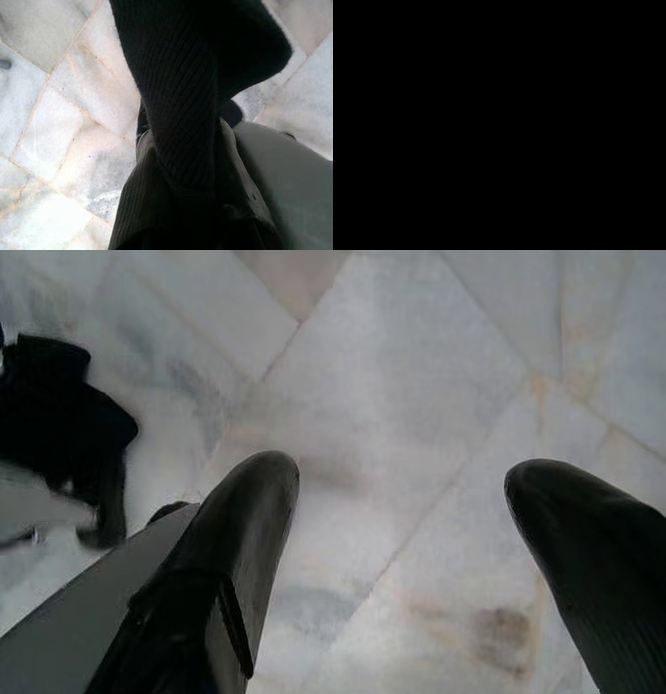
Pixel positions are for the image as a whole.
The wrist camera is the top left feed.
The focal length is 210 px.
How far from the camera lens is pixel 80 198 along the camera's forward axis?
0.650 meters

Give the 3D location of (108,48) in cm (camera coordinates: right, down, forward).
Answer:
(-16.2, -21.0, 58.8)

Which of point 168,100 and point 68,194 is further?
point 68,194

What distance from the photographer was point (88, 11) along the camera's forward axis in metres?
0.580

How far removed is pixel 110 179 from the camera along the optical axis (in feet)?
2.085

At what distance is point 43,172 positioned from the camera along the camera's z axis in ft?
2.114

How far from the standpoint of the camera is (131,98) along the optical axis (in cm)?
60.0

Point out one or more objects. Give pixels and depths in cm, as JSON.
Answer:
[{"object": "black knit garment", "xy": [182, 104], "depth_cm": 5.5}]

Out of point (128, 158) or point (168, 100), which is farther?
point (128, 158)

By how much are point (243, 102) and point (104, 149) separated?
41.9cm

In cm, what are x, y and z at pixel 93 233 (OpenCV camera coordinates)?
(-23.1, 34.0, 66.2)

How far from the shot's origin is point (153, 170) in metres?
0.063

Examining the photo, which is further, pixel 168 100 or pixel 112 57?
pixel 112 57

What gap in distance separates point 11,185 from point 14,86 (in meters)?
0.304

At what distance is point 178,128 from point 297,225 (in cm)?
6.0

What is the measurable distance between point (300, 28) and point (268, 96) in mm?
196

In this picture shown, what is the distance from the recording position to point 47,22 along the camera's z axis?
0.590m

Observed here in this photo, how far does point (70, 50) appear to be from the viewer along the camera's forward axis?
0.594m
